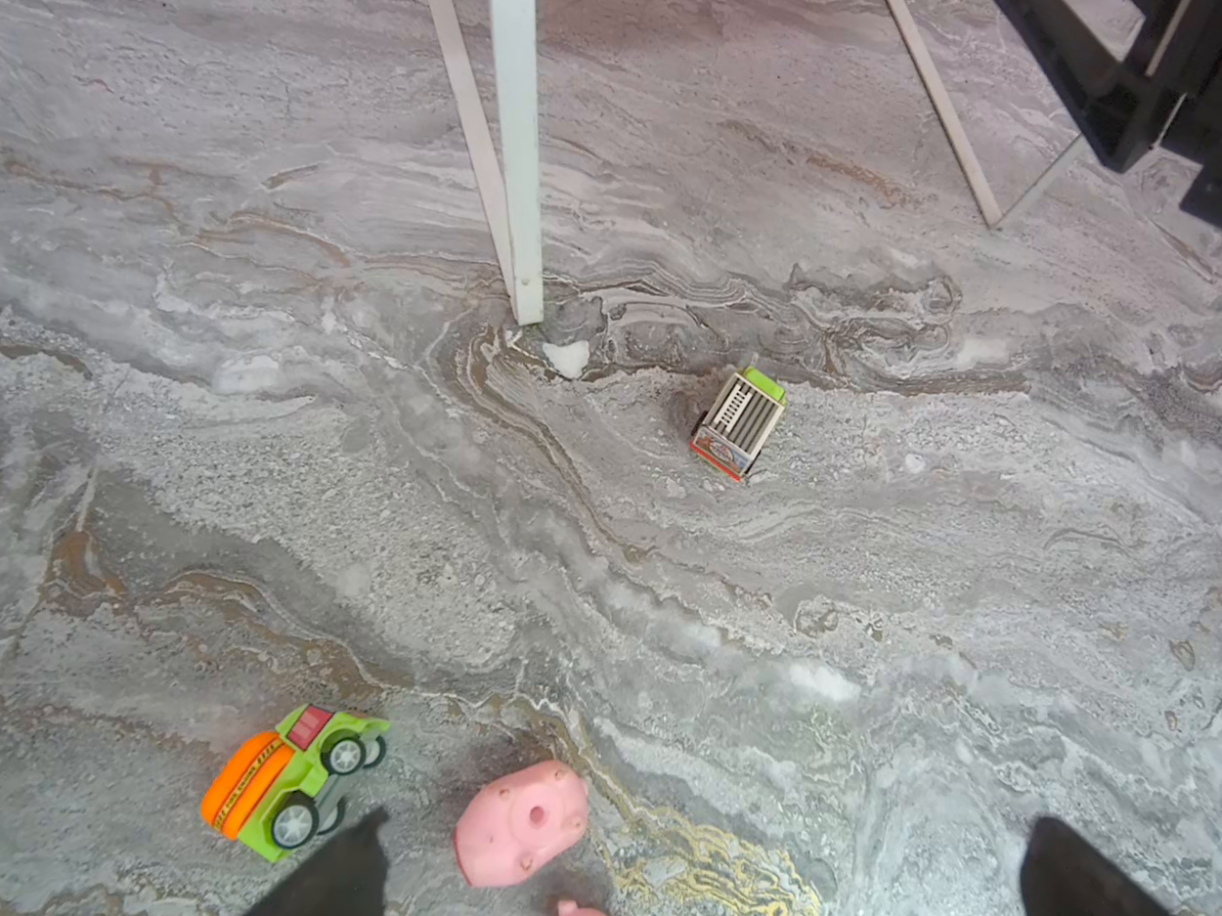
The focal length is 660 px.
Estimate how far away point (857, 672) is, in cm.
29.5
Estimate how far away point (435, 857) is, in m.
0.238
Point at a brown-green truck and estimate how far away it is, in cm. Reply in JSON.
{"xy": [737, 420], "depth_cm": 27.7}
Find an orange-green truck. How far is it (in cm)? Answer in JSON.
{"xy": [288, 784], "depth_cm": 21.1}
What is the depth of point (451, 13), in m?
0.347
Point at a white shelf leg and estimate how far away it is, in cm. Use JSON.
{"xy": [521, 157], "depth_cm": 21.6}
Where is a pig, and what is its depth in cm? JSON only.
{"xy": [521, 823], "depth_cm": 22.3}
